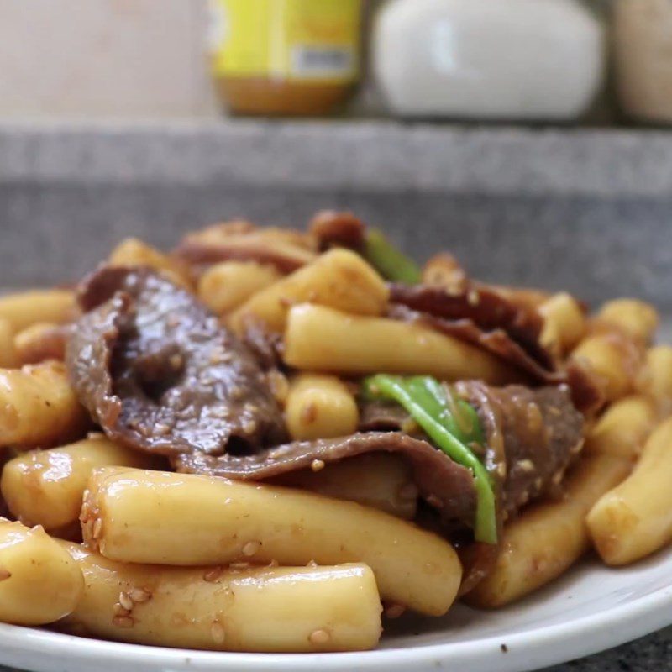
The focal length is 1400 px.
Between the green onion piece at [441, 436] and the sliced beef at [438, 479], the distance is 0.010 m.
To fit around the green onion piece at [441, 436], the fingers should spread 0.008 m.
